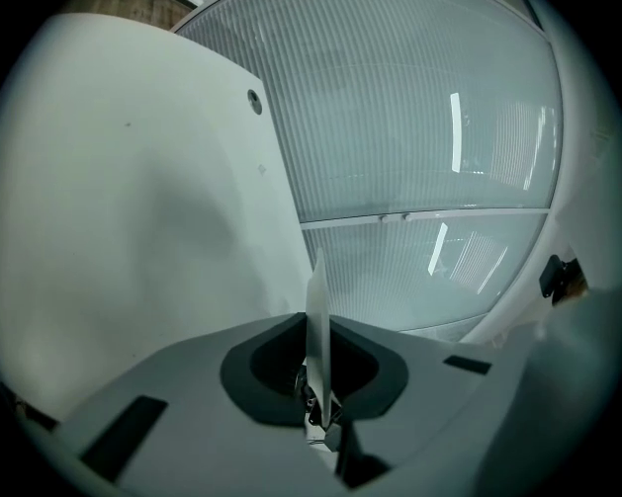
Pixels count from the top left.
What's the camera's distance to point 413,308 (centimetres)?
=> 91.4 centimetres.
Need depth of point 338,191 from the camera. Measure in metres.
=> 0.547 metres.
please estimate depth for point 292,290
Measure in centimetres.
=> 44.3 centimetres.
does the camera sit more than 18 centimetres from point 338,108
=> Yes.
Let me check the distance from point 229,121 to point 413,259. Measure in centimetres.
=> 87.1 centimetres.
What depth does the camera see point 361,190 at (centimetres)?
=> 53.1 centimetres.
